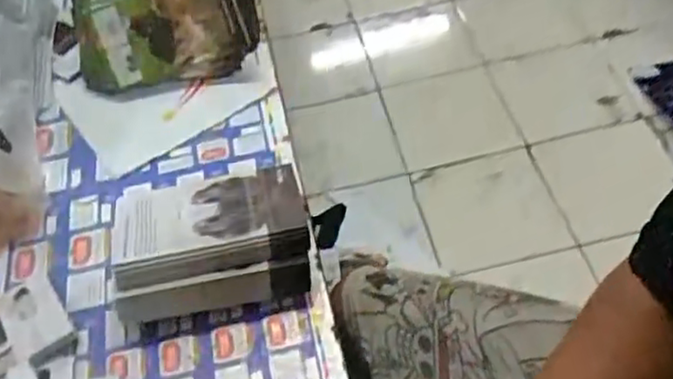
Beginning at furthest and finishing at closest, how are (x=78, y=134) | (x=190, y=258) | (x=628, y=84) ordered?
(x=628, y=84)
(x=78, y=134)
(x=190, y=258)

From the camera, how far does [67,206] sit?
2.484 ft

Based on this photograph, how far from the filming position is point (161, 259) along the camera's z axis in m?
0.600

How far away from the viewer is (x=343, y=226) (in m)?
1.549

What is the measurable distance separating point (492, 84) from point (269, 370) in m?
1.296

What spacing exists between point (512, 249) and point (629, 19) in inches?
31.09

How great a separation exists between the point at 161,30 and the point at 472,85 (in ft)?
3.573

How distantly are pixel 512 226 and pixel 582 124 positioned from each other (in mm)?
354

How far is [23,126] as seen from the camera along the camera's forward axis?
0.686 m

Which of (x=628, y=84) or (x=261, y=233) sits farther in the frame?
(x=628, y=84)

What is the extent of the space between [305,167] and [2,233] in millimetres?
960

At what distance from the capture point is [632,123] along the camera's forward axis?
1.652m

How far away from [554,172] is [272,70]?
3.144ft

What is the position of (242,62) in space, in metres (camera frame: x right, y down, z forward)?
(-0.119, -0.162, 0.861)

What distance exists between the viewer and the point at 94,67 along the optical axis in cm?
84.2

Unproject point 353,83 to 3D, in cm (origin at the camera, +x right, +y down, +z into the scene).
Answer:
(4.7, -29.7, 188.8)

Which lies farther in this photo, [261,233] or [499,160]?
[499,160]

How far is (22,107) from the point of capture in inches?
26.23

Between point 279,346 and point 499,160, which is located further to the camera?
point 499,160

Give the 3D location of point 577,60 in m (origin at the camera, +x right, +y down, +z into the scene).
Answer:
(0.635, -0.340, 1.782)

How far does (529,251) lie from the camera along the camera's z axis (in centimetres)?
149.7

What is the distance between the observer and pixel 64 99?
85.1 centimetres

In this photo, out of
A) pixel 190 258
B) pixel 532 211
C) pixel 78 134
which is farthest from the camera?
pixel 532 211
